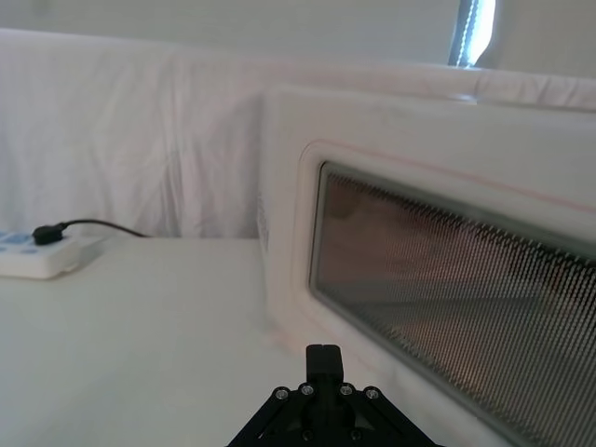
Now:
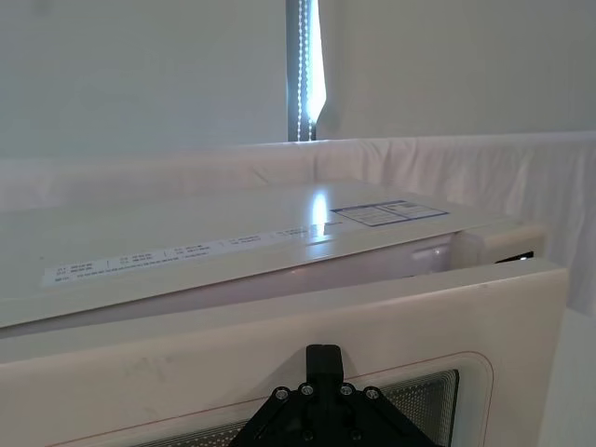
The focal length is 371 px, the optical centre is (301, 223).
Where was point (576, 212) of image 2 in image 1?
out of view
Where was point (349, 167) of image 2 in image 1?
[505, 94]
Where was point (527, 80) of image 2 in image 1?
out of view
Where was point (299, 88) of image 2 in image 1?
[466, 27]
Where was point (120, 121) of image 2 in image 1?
[316, 43]
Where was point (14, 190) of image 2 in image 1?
[268, 71]
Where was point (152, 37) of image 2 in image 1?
out of view
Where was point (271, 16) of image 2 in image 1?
out of view
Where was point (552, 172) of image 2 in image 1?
out of view
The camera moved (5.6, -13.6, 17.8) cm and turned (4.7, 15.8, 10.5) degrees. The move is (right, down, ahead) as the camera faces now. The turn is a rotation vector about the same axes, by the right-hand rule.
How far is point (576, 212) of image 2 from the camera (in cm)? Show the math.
Same point in image 1: out of view, so can't triangulate
Estimated depth ≈ 91.8 cm
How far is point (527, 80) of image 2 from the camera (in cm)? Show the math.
Same point in image 1: out of view, so can't triangulate
Estimated depth ≈ 93.4 cm
